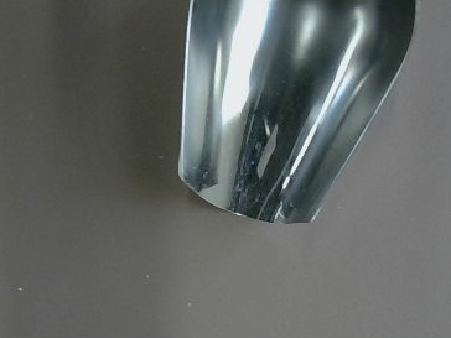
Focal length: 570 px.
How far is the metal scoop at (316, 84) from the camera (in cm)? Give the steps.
Actual size ≈ 9.4 cm
Opposite edges: (183, 77), (391, 88)
Size in the image = sqrt((391 - 183)^2 + (88 - 77)^2) = 208 px
Distance from the camera = focal length * actual size / size in the image = 570 * 9.4 / 208 = 25.8 cm
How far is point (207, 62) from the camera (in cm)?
25.8
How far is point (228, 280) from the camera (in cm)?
30.7
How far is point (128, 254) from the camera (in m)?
0.31
